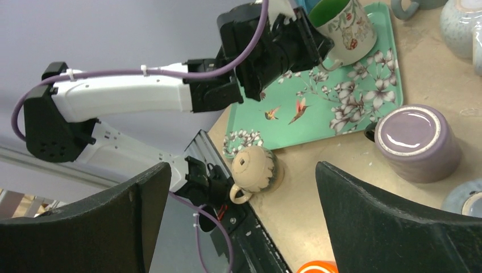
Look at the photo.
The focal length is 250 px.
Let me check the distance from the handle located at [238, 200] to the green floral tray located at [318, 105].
about 27.3 centimetres
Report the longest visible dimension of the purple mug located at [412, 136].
about 11.1 centimetres
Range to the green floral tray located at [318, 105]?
about 53.6 centimetres
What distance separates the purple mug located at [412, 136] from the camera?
about 30.8 centimetres
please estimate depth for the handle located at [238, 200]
about 55.1 centimetres
